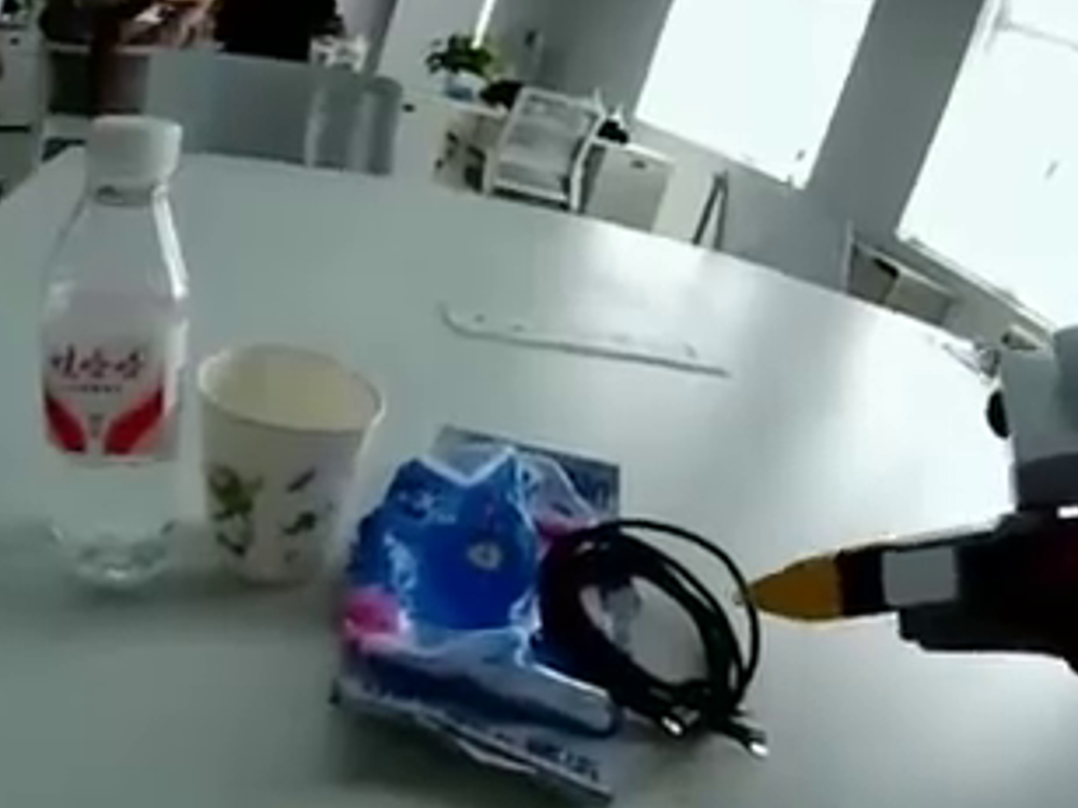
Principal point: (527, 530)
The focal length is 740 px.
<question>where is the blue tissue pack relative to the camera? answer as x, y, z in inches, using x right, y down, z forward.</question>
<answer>(-0.9, 1.3, 11.7)</answer>
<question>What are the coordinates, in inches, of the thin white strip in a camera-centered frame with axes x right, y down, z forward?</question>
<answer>(2.1, -6.0, 25.4)</answer>
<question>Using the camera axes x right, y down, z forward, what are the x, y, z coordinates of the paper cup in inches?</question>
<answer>(-3.3, -0.7, 9.8)</answer>
